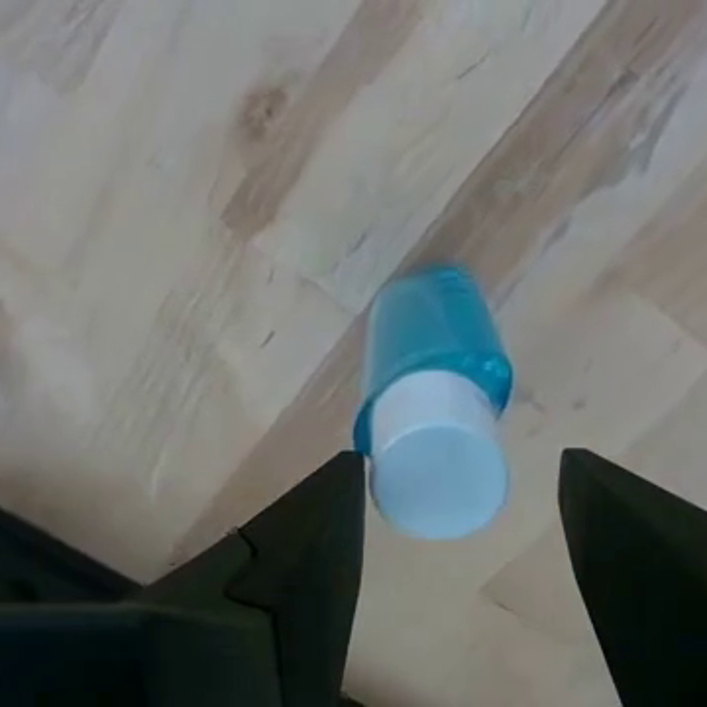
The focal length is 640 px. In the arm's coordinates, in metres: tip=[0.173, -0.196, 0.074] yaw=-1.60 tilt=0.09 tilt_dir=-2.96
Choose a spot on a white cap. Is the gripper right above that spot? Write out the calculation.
White cap: pixel (440, 470)
Where the gripper would land: (458, 470)
Error right in the picture ≈ -0.003 m
Error up in the picture ≈ 0.002 m
Picture right, in the arm's axes = (cos(yaw), sin(yaw)) = (cos(-1.60), sin(-1.60)) = (-0.029, -1.000)
Picture up, in the arm's axes = (-sin(yaw), cos(yaw)) = (1.000, -0.029)
Move = error right · picture right + error up · picture up = -0.003 · (-0.029, -1.000) + 0.002 · (1.000, -0.029) = (0.002, 0.003) m
New position = tip + move = (0.173, -0.196) + (0.002, 0.003) = (0.175, -0.193) m
Distance to move = √(0.002² + 0.003²) = 0.004 m
Lined up (within 0.02 m)? 0.004 < 0.02, so yes
